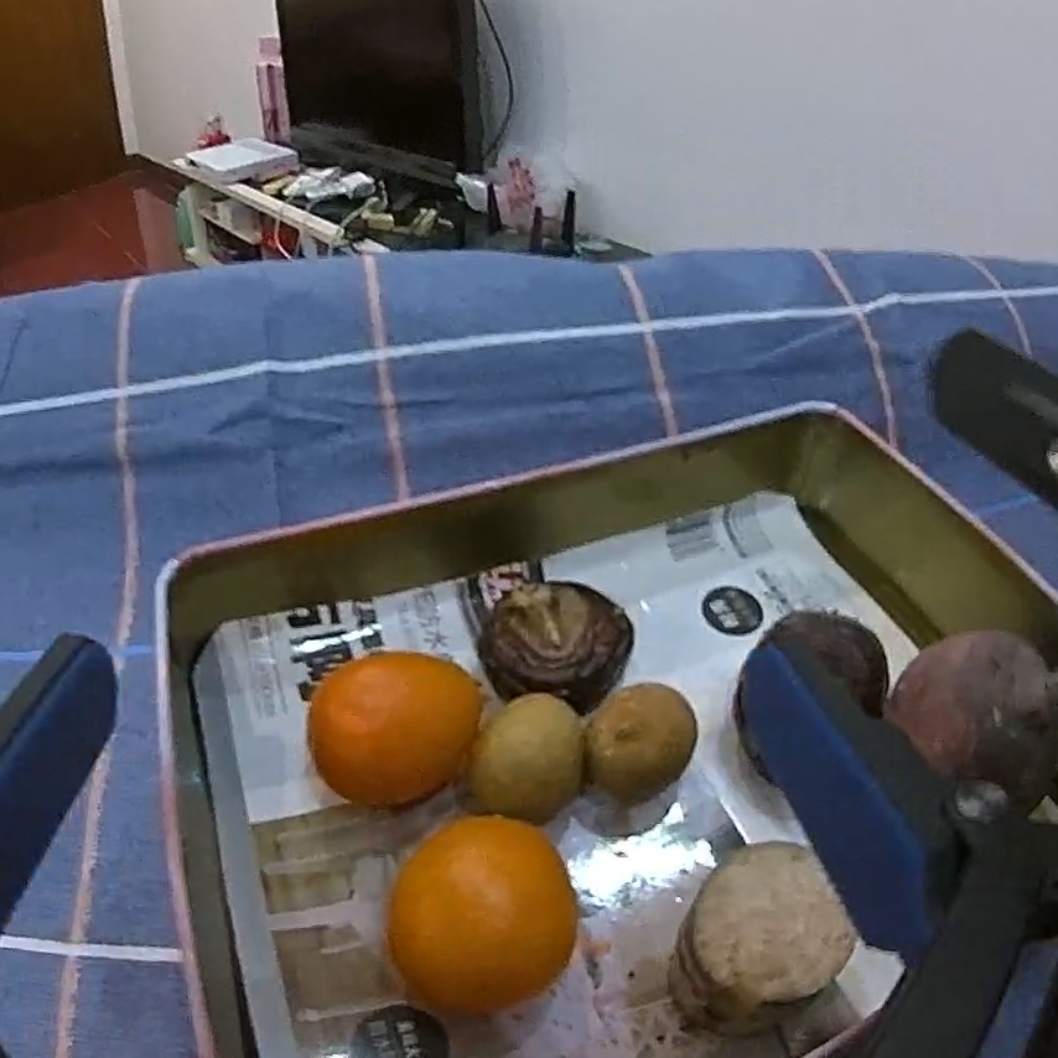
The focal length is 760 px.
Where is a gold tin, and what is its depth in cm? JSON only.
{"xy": [450, 503], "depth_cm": 18.9}
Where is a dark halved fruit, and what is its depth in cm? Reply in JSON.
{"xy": [555, 646], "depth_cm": 17.3}
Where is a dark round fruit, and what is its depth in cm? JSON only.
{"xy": [976, 720], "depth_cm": 11.5}
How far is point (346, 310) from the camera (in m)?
0.253
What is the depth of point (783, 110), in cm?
100.1
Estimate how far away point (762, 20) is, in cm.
96.1
